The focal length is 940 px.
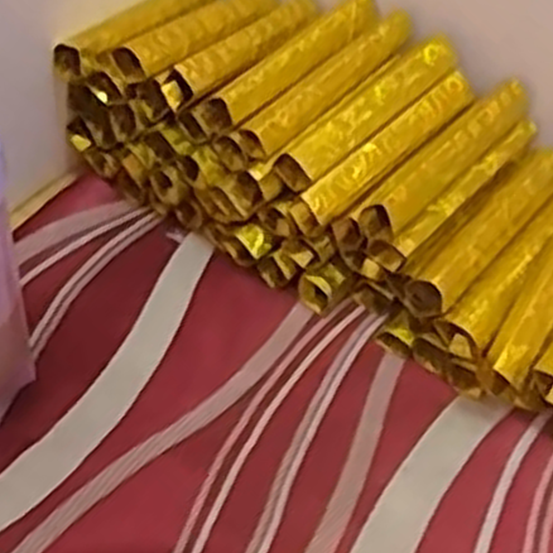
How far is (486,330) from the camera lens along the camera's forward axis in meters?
0.47

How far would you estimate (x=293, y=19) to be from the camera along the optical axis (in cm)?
59.0

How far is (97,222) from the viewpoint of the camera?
0.57 meters

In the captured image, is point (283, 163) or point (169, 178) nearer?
point (283, 163)

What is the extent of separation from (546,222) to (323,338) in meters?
0.14

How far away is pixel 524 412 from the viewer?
0.49m

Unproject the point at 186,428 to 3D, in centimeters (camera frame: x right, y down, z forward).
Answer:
(-4.6, 7.8, 47.3)

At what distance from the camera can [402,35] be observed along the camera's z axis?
560 millimetres

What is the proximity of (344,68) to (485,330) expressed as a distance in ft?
0.57

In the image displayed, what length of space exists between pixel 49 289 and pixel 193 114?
0.13 meters

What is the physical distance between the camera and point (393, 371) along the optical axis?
0.50 m

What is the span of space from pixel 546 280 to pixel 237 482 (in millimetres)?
186

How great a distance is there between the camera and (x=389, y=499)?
17.50 inches

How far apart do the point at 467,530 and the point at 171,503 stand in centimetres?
14.0

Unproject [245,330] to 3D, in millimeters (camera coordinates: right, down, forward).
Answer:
(-17, 30, 522)

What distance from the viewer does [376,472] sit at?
1.493 ft

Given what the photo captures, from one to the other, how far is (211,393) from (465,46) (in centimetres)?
36.2

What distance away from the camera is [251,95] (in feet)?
1.69

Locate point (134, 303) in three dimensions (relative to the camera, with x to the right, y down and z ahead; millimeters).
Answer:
(-81, 16, 531)
